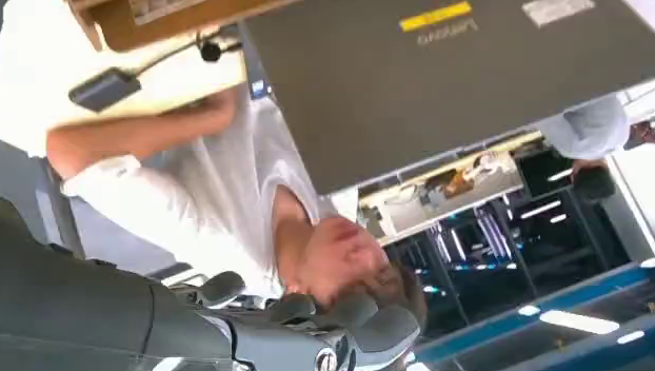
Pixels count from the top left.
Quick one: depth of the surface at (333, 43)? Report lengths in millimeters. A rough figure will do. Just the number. 441
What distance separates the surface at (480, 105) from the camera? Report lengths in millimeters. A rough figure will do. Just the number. 405
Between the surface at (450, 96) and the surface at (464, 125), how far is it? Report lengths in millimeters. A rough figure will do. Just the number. 33
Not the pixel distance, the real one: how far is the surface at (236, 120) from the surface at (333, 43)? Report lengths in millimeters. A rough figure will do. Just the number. 319
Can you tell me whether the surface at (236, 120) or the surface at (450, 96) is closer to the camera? surface at (450, 96)
